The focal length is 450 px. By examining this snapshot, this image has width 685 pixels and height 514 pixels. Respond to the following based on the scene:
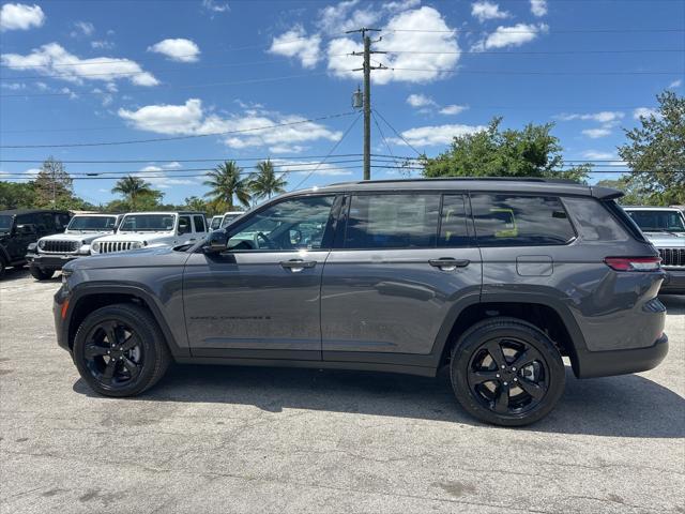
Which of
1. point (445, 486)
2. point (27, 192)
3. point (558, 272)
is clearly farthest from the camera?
point (27, 192)

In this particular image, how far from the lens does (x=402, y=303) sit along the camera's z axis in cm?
341

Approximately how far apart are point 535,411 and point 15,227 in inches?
586

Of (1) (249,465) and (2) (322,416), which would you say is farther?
(2) (322,416)

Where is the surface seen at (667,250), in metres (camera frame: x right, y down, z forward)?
(5.68, -0.12, 7.91)

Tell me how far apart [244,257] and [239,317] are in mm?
489

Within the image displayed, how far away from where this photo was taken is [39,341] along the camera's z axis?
5969mm

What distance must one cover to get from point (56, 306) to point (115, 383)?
0.90 metres

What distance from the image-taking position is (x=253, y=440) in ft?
10.5

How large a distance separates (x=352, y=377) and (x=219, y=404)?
4.23 ft

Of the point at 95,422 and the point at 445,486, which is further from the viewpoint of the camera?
the point at 95,422

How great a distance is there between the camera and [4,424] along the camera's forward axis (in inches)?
137

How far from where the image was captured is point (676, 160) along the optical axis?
95.0 feet

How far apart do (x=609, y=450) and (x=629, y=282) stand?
3.83ft

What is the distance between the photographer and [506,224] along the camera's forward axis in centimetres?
343

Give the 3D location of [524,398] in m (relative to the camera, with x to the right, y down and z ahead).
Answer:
(1.39, 1.08, 3.44)

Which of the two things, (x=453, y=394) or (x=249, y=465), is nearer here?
(x=249, y=465)

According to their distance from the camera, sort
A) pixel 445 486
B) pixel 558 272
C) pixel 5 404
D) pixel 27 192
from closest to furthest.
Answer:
1. pixel 445 486
2. pixel 558 272
3. pixel 5 404
4. pixel 27 192

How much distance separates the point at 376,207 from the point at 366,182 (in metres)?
0.29

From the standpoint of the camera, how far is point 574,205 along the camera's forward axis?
3400mm

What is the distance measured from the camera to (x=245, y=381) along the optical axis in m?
4.32

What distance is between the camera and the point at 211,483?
2693mm

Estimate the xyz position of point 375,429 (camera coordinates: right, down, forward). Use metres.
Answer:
(0.24, 1.29, 3.37)
